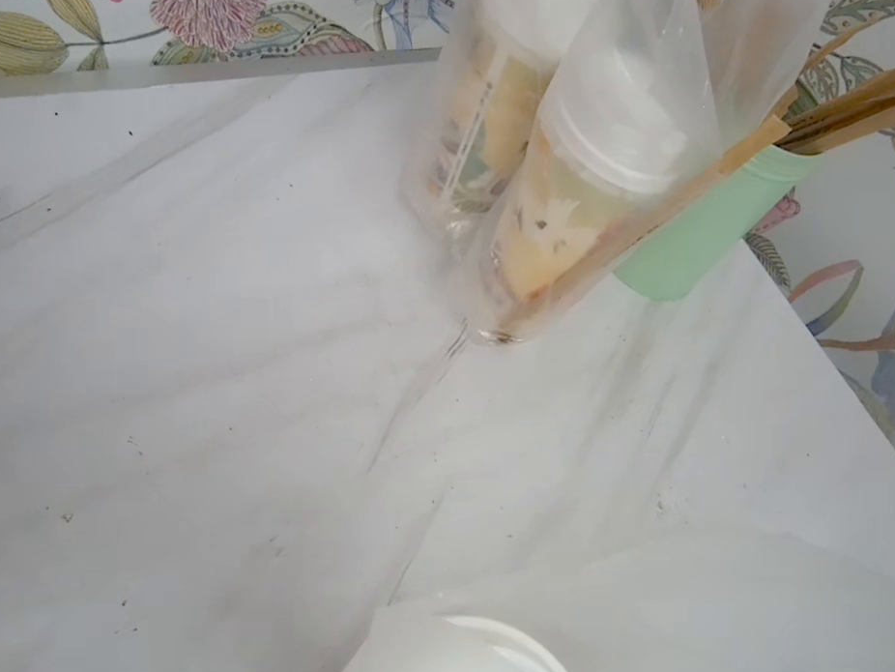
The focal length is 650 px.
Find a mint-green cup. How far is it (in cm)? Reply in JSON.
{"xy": [692, 241], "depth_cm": 49.6}
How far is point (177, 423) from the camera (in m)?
0.378
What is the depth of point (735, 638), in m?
0.438
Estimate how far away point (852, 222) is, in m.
0.613
